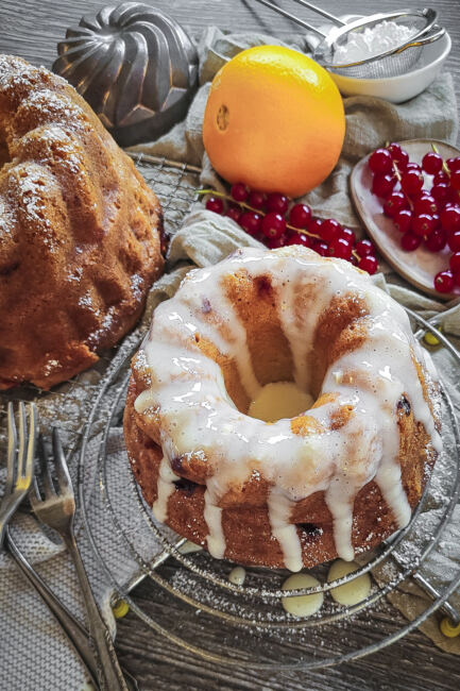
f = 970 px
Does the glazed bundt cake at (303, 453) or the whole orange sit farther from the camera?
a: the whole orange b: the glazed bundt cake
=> a
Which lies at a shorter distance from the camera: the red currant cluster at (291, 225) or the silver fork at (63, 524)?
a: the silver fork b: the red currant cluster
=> a
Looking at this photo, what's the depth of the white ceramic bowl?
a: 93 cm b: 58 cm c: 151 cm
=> b
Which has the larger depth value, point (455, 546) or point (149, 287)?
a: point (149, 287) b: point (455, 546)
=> a
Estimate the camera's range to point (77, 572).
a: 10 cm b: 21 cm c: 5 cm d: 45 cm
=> d
